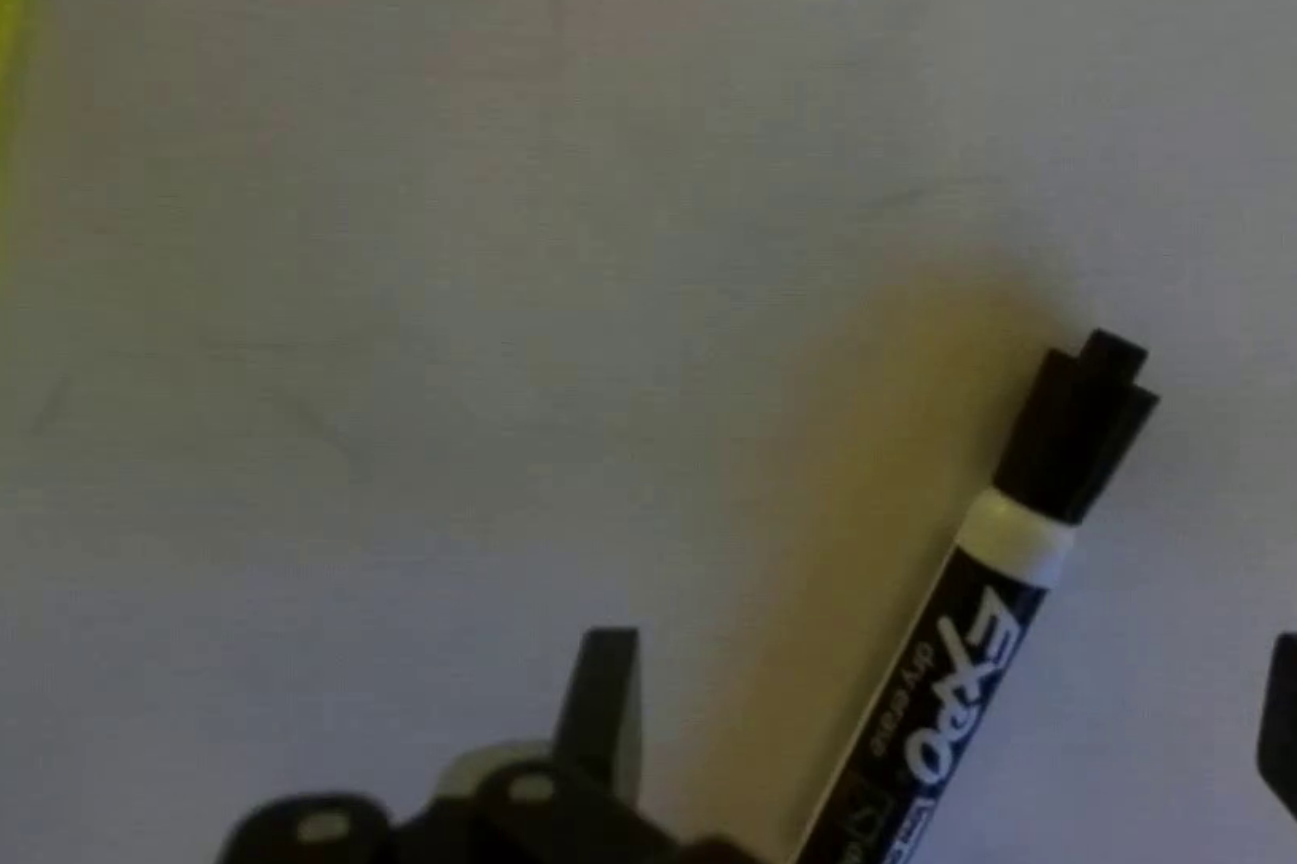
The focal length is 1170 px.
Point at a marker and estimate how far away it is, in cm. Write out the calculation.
Position in the image: (1087, 408)
Edges: (927, 597), (1019, 644)
Size in the image = √((1019 − 927)² + (644 − 597)²) = 103 px
Real size ≈ 1.7 cm
Depth = focal length × real size ÷ size in the image = 1170 × 1.7 ÷ 103 = 19.3 cm
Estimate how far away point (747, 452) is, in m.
0.192
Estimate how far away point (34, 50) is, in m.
0.174
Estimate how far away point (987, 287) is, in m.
0.184
